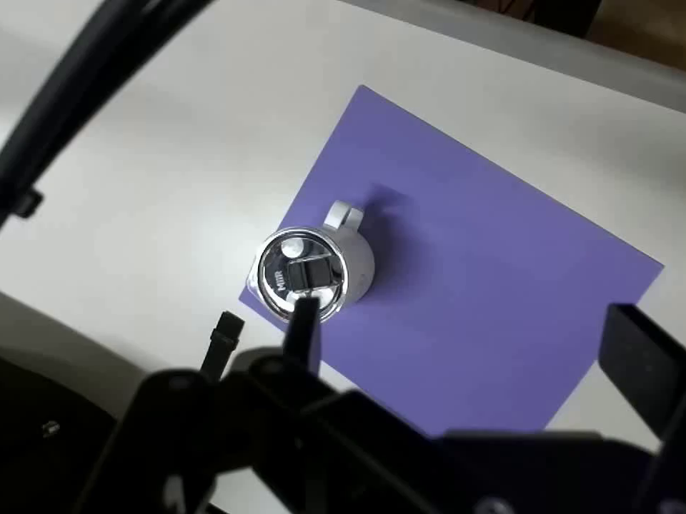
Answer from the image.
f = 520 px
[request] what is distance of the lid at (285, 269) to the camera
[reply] 447 mm
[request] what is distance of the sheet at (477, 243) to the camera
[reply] 496 mm
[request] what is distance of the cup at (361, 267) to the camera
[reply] 468 mm
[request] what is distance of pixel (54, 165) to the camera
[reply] 632 mm
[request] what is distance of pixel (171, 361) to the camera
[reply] 610 mm
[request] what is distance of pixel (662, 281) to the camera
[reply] 452 mm
